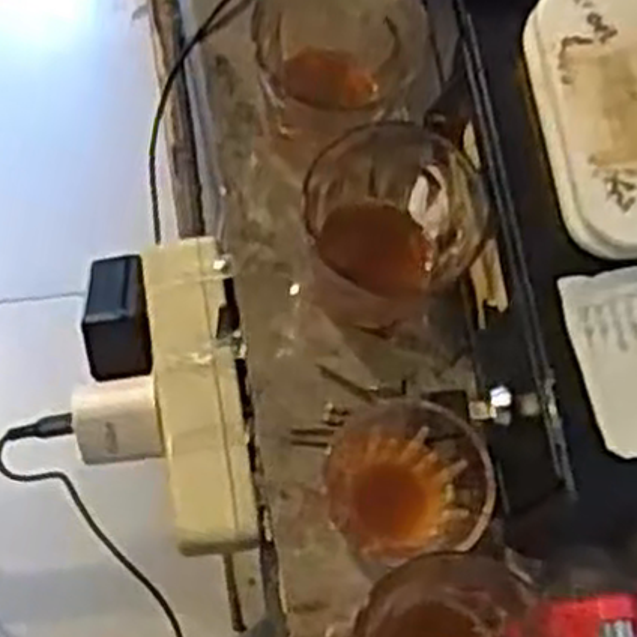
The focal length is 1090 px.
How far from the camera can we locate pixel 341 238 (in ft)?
1.75

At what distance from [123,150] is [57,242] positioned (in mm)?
172

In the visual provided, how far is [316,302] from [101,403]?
117 millimetres

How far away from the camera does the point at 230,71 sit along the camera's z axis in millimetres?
561

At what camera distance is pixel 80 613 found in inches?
51.51

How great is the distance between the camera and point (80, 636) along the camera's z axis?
1.28 metres

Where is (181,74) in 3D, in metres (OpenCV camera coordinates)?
(-0.076, -0.134, 0.604)

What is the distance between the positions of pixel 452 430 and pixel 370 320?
0.09 meters

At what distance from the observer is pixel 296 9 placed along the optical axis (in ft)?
1.84

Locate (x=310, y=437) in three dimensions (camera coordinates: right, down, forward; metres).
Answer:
(-0.004, 0.056, 0.506)

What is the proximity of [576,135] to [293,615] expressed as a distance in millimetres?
234

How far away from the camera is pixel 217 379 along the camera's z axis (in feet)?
1.73

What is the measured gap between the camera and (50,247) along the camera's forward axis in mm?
1646

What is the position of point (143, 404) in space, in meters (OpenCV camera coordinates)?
(-0.085, 0.042, 0.526)

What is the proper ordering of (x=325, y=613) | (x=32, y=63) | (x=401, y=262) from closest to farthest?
(x=325, y=613), (x=401, y=262), (x=32, y=63)

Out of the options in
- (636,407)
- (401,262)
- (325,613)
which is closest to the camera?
(636,407)

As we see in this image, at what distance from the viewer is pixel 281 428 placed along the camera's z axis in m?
0.51

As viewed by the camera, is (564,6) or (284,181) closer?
(564,6)

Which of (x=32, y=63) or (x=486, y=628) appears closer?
(x=486, y=628)

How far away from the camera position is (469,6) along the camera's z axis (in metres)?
0.48

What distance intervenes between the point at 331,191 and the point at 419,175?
0.04 m

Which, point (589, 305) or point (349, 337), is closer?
point (589, 305)

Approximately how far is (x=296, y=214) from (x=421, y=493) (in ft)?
0.51
